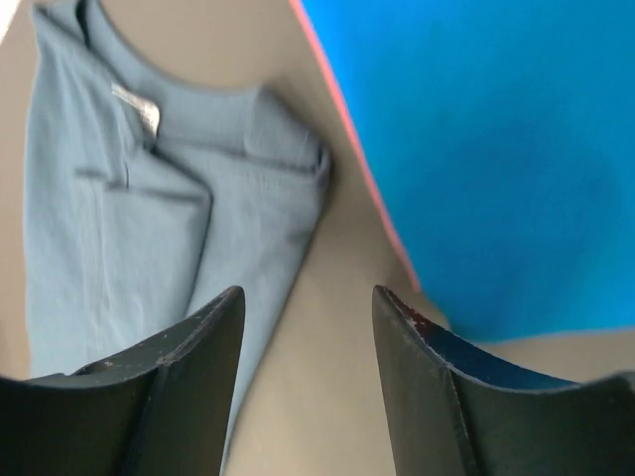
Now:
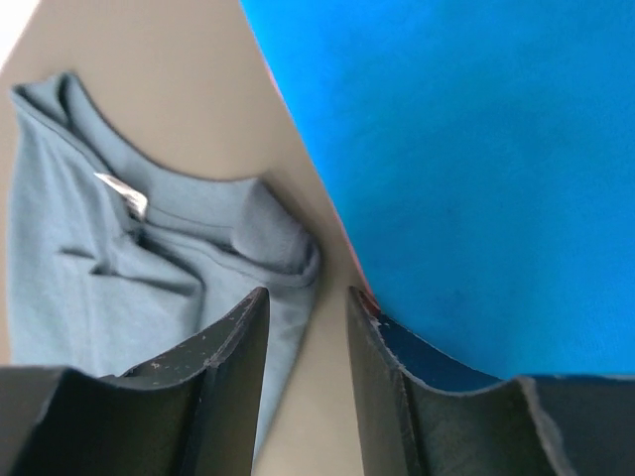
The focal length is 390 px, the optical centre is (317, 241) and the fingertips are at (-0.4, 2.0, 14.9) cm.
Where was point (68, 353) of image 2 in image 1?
[80, 277]
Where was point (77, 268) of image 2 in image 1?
[91, 189]
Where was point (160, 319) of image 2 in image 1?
[168, 231]
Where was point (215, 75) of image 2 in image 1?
out of view
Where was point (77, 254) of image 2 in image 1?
[92, 174]
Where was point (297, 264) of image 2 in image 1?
[308, 164]
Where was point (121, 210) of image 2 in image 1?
[135, 125]
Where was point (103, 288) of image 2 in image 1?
[115, 202]
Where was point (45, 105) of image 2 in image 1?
[64, 23]
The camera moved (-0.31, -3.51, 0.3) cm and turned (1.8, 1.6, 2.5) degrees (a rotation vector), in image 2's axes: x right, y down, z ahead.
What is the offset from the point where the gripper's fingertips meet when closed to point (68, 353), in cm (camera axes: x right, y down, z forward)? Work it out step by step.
Same point in image 1: (80, 277)
Lens distortion: small
Corrected for the turn = (80, 277) rotated by (-1.8, -1.6, -2.5) degrees = (66, 301)
Parallax in y = 301 - 353 = -52 px
Pixels from centre = 301 - 241 = 60 px
Depth = (focal length * move down - pixels from centre * move ahead) / parallax = (390 * (-3.51) - 60 * 0.3) / (-52) = (-1368.9 - 18) / (-52) = -1386.9 / (-52) = 26.7 cm
Right of the camera ~ -17.3 cm
Down from the camera ~ 7.8 cm
From the fingertips = (right, down, depth) - fingertips = (-17.3, 7.8, 26.7) - (-0.4, 2.0, 14.9) = (-16.9, 5.8, 11.8) cm
Between the fingers? no
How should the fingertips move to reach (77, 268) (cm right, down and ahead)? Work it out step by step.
Same point in image 1: (91, 189)
Lens distortion: small
Corrected for the turn = (91, 189) rotated by (-1.8, -1.6, -2.5) degrees = (75, 211)
Parallax in y = 211 - 268 = -57 px
Pixels from centre = 211 - 241 = -30 px
Depth = (focal length * move down - pixels from centre * move ahead) / parallax = (390 * (-3.51) - (-30) * 0.3) / (-57) = (-1368.9 - (-9)) / (-57) = -1359.9 / (-57) = 23.9 cm
Right of the camera ~ -14.9 cm
Down from the camera ~ 1.7 cm
From the fingertips = (right, down, depth) - fingertips = (-14.9, 1.7, 23.9) - (-0.4, 2.0, 14.9) = (-14.5, -0.3, 9.0) cm
Between the fingers? no
